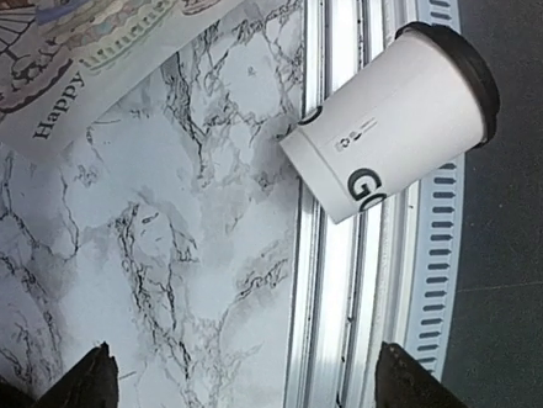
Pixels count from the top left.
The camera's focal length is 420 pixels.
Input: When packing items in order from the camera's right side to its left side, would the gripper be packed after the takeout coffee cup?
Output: Yes
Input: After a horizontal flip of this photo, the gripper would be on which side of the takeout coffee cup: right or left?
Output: Right
